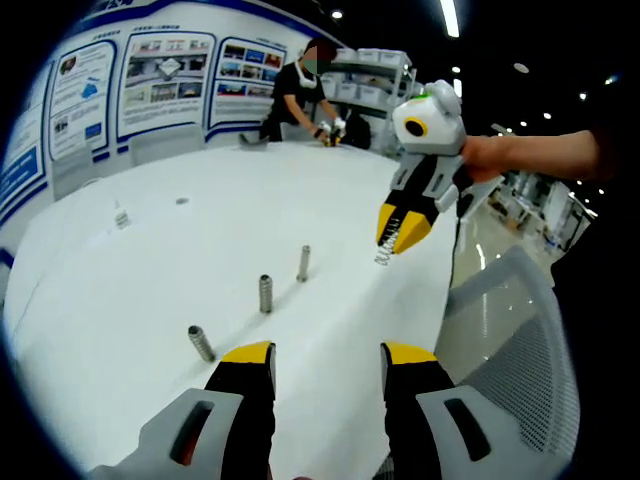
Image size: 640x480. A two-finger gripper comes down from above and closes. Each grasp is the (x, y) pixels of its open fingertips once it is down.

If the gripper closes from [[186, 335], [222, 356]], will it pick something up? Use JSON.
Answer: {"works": true}

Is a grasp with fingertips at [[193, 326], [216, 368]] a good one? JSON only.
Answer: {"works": true}

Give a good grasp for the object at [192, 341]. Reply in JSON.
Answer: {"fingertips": [[182, 342], [225, 350]]}

